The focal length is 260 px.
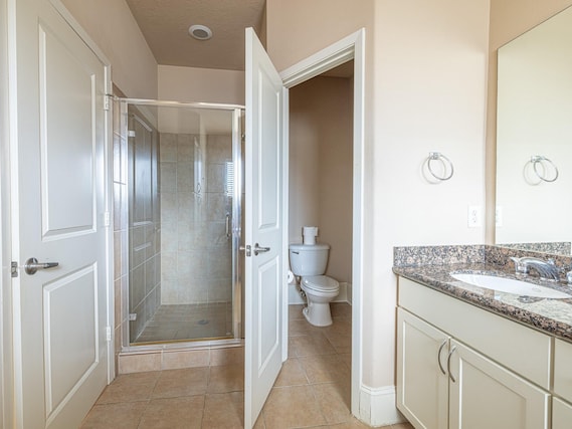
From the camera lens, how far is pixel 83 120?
1.37 metres

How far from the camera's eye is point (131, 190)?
78.5 inches

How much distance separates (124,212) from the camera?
1859 millimetres

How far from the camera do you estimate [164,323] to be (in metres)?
2.26

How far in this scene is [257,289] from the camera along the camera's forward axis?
4.55ft

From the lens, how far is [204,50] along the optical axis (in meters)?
2.65

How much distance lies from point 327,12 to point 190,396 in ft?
8.14

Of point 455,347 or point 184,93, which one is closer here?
point 455,347

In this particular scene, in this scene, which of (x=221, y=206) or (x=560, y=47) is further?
(x=221, y=206)

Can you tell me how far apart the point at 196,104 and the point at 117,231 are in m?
1.14

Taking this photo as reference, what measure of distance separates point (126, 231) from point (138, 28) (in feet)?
5.99

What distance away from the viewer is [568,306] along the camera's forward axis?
33.1 inches

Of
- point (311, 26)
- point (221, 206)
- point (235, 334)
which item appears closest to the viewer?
point (311, 26)

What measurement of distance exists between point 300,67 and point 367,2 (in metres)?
0.49

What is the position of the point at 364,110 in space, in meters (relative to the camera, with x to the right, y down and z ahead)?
(0.42, -0.56, 1.41)

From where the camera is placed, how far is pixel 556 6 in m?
1.25

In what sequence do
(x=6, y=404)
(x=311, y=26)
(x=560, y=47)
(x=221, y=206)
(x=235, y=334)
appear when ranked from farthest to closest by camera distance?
(x=221, y=206) → (x=235, y=334) → (x=311, y=26) → (x=560, y=47) → (x=6, y=404)

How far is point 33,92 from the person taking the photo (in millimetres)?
1005

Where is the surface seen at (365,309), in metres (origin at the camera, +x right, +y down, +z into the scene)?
(0.42, 0.52, 1.42)

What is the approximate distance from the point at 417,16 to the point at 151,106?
6.33ft

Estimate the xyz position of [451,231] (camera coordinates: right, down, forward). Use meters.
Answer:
(0.92, 0.09, 1.49)

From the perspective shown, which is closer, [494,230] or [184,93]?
[494,230]

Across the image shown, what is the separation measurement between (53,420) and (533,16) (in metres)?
2.96
